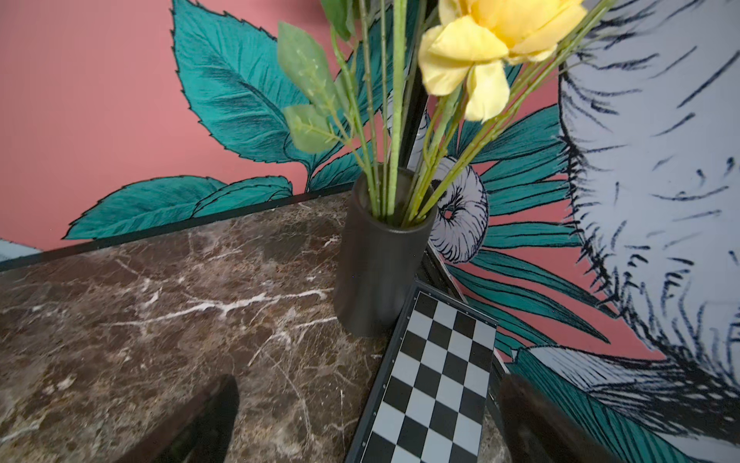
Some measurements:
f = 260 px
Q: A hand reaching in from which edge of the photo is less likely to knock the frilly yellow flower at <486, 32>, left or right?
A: left
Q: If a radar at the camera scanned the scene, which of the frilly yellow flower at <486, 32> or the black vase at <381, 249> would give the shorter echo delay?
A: the frilly yellow flower
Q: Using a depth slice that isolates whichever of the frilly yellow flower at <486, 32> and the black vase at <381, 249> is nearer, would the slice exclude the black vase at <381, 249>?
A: yes
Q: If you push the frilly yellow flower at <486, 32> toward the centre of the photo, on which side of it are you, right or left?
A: right
